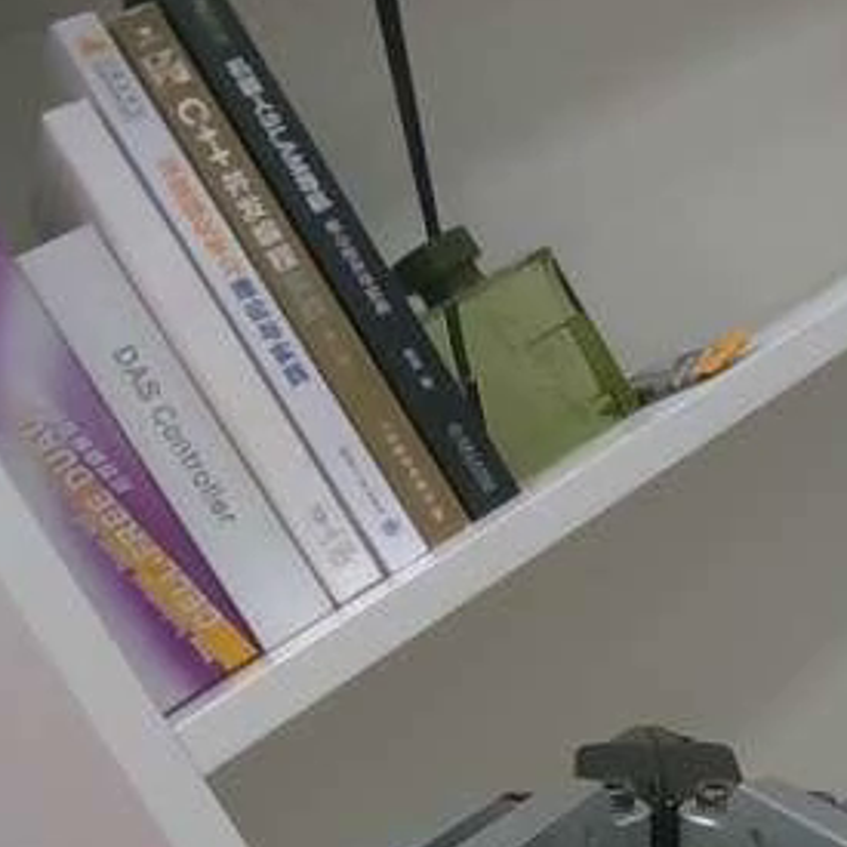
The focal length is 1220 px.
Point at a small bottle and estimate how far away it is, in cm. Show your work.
Location: (555, 389)
Edge pixels: (469, 365), (577, 300)
Apparent size = √((577 - 469)² + (365 - 300)²) = 126 px
Real size ≈ 6.0 cm
Distance = focal length × real size / apparent size = 1220 × 6.0 / 126 = 58.1 cm
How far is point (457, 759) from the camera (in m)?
0.653
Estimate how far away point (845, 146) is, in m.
0.811
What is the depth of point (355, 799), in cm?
63.0
